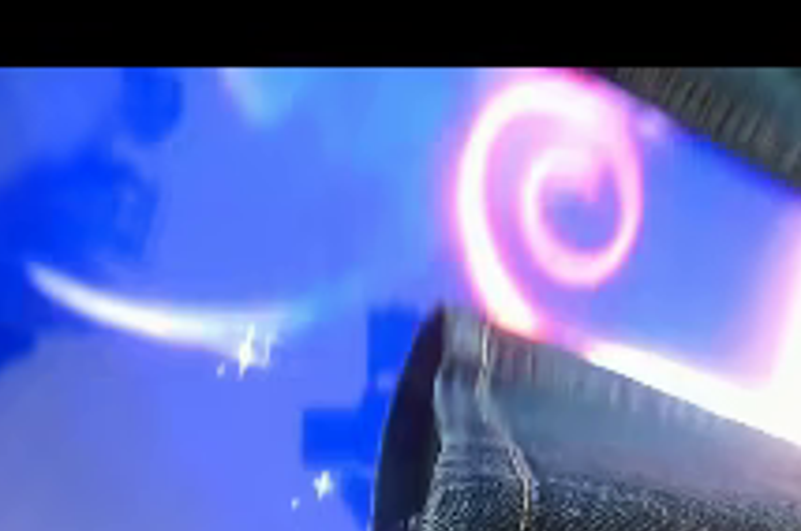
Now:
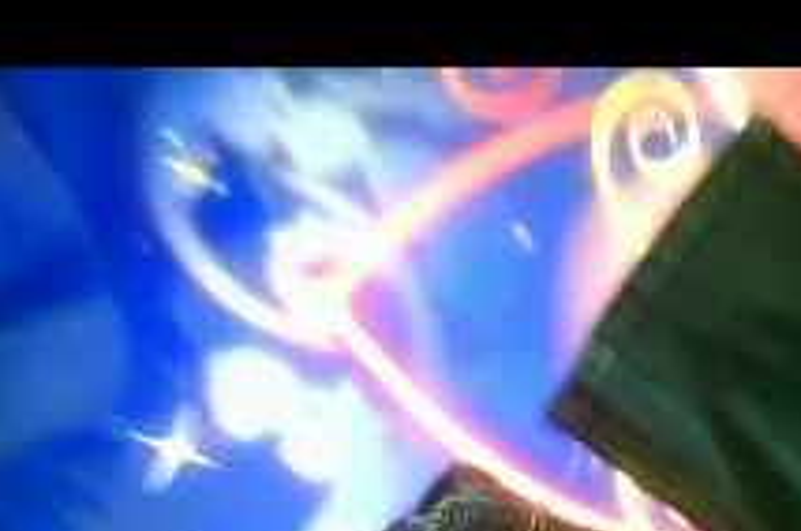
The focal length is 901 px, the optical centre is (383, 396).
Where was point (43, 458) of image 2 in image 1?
[38, 195]
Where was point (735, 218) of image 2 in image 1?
out of view
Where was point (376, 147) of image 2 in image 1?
out of view
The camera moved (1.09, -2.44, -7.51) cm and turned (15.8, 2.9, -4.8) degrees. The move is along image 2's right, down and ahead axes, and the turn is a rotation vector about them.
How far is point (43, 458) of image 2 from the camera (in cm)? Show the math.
Match in image 1: (38, 195)
Lens distortion: small
Without the rotation = (38, 195) rotated by (-15.8, -2.9, 4.8) degrees = (2, 415)
Shift in y = 415 - 458 = -43 px
Pixels from centre = 415 - 396 = 19 px
Depth = (focal length * move down - pixels from centre * move ahead) / shift = (901 * (-2.44) - 19 * (-7.51)) / (-43) = (-2198.44 - (-142.69)) / (-43) = -2055.75 / (-43) = 47.8 cm
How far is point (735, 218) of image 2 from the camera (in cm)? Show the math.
Match in image 1: out of view, so can't triangulate
Depth by eye ~ 50.1 cm
